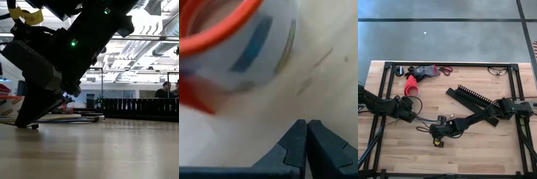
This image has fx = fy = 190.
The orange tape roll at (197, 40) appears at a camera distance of 77 millimetres.
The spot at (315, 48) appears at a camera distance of 127 millimetres.
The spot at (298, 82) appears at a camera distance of 125 millimetres.
